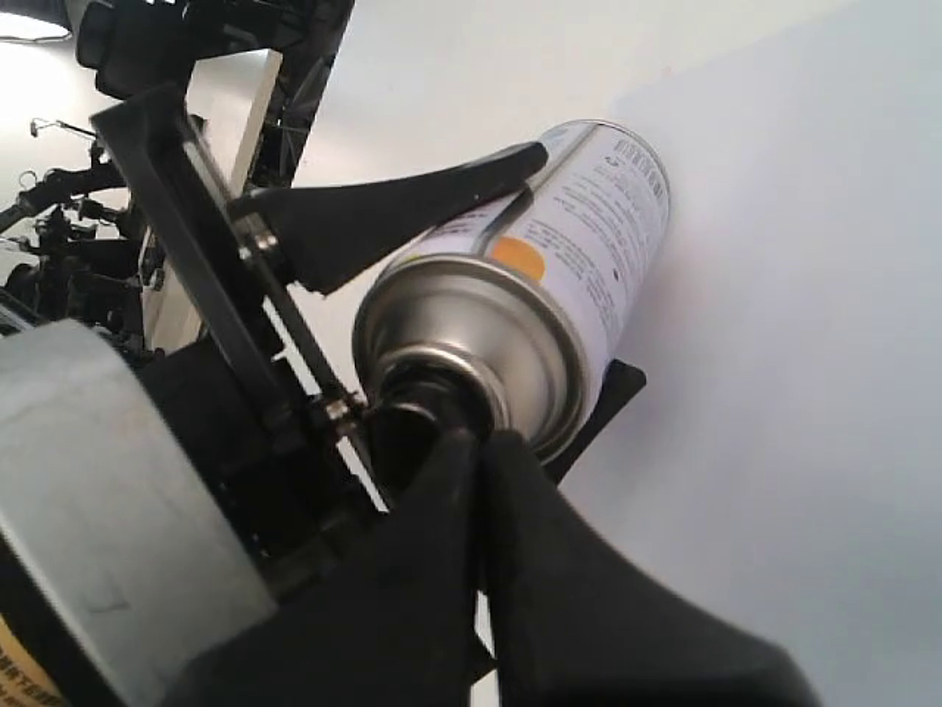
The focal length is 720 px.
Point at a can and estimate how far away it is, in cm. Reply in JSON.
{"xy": [511, 298], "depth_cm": 13.8}
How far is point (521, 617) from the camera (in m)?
0.06
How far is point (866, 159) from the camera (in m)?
0.20
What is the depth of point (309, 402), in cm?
14.3
